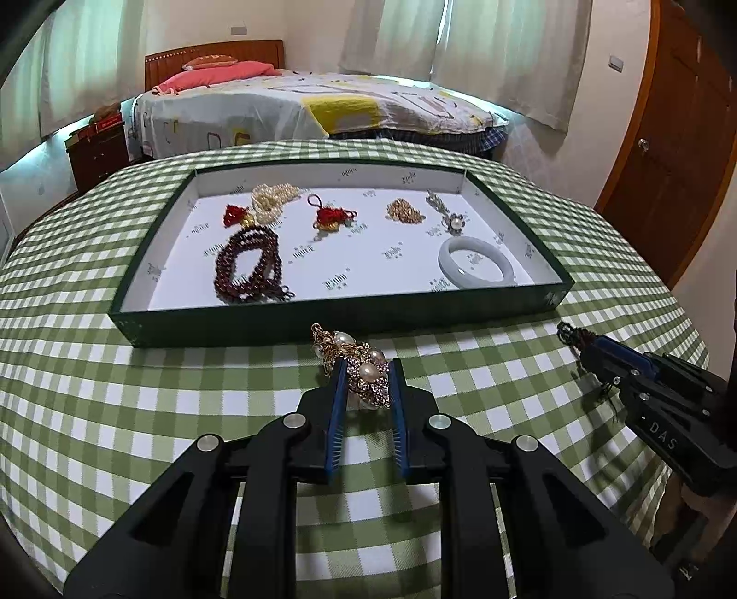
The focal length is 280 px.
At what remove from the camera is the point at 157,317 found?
12.0cm

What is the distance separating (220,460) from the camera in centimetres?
6.0

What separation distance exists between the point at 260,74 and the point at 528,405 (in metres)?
2.378

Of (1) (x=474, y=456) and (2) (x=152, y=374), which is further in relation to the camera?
(2) (x=152, y=374)

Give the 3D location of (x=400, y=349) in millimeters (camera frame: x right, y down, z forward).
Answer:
(19, 31, 168)

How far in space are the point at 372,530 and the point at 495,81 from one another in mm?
1819

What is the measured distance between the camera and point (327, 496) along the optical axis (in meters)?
0.105

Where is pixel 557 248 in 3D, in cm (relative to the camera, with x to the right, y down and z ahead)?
(23.8, -6.2, 29.7)

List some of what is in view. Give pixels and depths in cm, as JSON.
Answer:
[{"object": "green checked tablecloth", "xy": [138, 391], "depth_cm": 11.8}]

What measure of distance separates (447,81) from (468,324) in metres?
1.828

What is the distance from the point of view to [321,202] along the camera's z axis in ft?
0.905

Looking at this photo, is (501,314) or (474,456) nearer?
(474,456)

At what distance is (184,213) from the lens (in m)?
0.229

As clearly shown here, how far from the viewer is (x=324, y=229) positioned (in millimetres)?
242

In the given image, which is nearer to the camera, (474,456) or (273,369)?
(474,456)

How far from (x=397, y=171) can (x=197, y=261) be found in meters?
0.237

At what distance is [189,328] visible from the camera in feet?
0.434

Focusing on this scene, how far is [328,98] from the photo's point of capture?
0.493 meters
